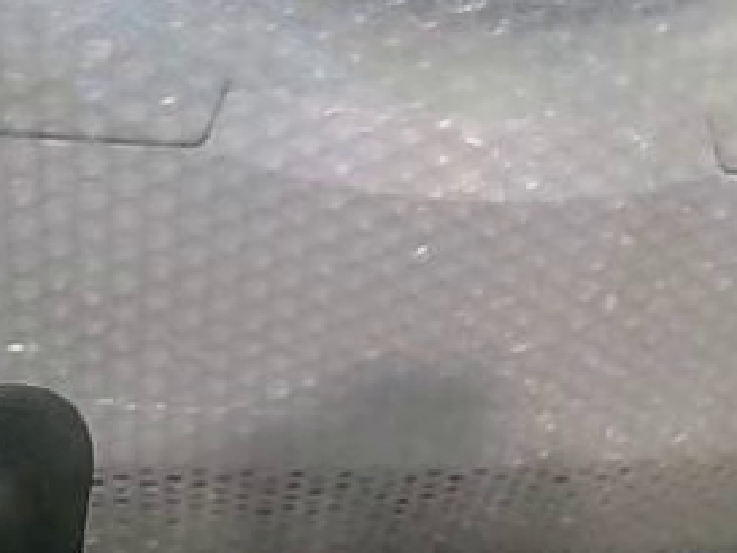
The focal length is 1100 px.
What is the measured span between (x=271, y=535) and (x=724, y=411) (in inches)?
6.26

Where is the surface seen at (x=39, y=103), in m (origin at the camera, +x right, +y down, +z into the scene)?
(-0.080, -0.042, 0.270)

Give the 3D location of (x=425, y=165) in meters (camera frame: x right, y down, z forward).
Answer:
(0.015, -0.029, 0.295)

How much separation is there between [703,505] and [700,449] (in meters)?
0.028

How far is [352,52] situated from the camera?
278mm

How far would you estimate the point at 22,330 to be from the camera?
0.983ft

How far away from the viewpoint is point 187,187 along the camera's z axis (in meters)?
0.286

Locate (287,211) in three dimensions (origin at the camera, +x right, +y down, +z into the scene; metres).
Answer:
(-0.021, -0.017, 0.294)

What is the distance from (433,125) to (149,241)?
0.265ft

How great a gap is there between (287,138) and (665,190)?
0.370ft

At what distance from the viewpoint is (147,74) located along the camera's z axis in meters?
0.271

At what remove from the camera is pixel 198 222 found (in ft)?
0.953

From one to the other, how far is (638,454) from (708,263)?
2.97 inches

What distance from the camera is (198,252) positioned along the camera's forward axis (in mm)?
295

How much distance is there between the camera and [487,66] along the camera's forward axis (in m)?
0.288

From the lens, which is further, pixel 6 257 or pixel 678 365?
pixel 678 365

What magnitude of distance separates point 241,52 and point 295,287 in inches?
2.65

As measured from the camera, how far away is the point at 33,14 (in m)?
0.260

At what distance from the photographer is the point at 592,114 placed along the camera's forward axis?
11.88 inches

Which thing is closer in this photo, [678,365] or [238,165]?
[238,165]

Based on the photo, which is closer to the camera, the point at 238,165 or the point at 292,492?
the point at 238,165
